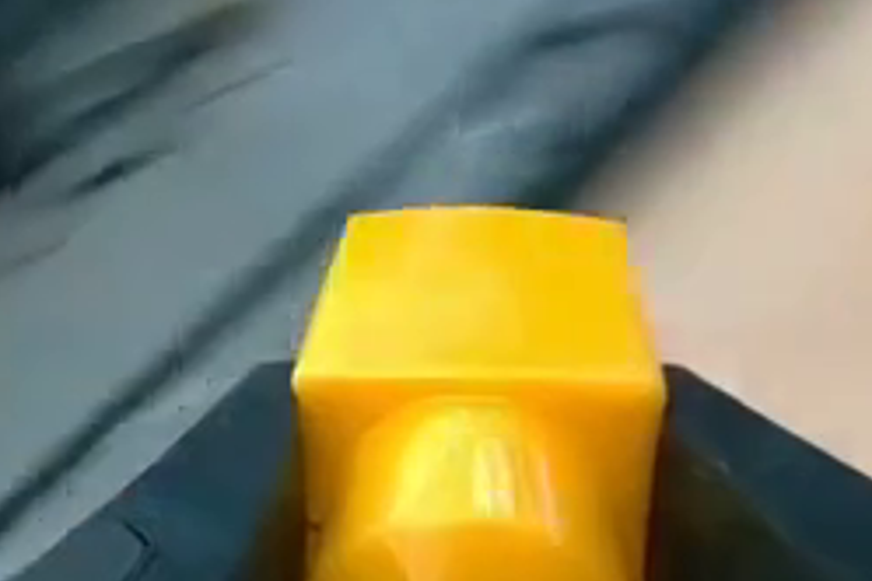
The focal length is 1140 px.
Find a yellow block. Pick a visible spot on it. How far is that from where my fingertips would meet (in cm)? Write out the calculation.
Where the fingertips would meet: at (461, 433), depth ≈ 11.0 cm
Yellow block: at (474, 379), depth ≈ 8.8 cm
Ahead = object depth - fingertip depth = 8.8 - 11.0 = -2.2 cm
Right of the fingertips ≈ -0.1 cm
Down from the fingertips ≈ -0.8 cm
Distance = sqrt(ahead^2 + right^2 + down^2) = sqrt((-2.2)^2 + (-0.1)^2 + (-0.8)^2) = 2.3 cm
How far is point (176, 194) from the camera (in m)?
2.048
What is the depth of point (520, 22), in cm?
203.5
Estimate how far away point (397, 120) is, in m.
1.954
